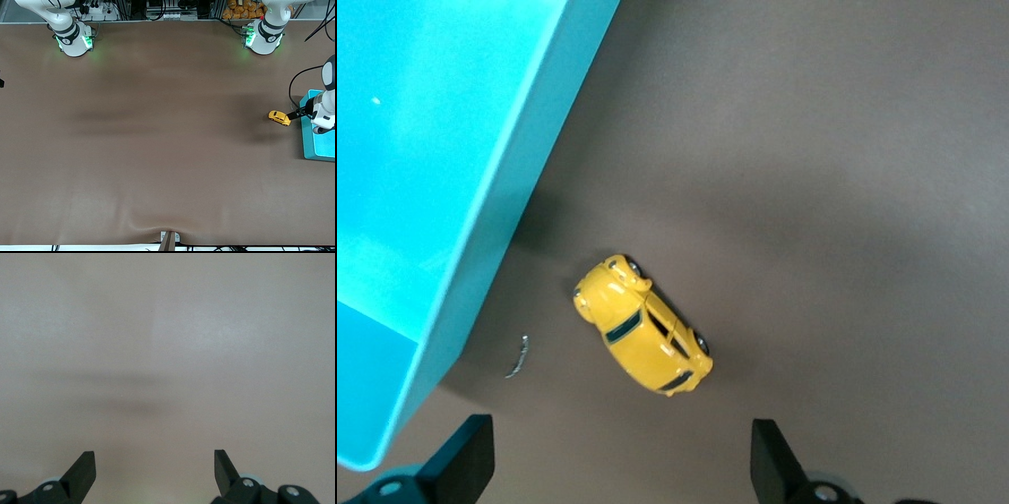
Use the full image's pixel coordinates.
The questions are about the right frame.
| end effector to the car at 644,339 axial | 11 centimeters |
